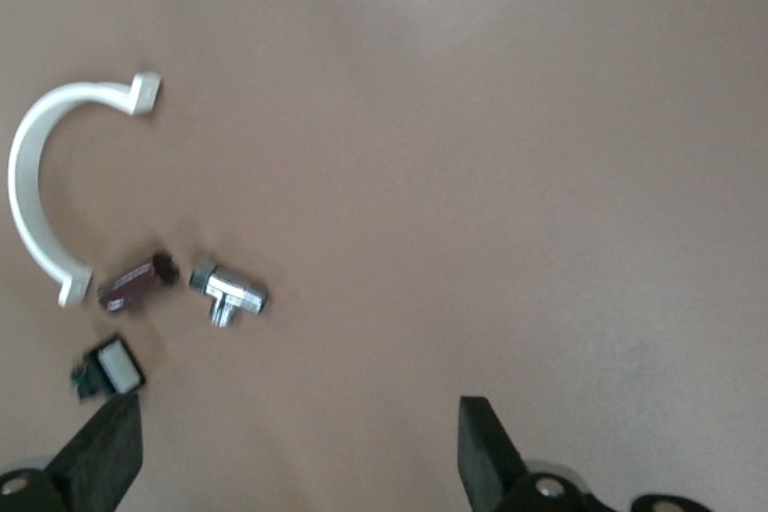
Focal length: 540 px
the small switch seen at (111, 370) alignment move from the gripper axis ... 16.9 cm left; 8.1 cm down
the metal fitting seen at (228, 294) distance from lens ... 40.6 cm
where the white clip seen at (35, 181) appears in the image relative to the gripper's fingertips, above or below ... above
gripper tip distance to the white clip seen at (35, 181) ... 38.1 cm
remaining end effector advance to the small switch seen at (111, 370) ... 26.5 cm
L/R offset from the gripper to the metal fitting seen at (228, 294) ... 6.8 cm left
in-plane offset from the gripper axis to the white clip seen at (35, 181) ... 23.7 cm left; 7.1 cm up
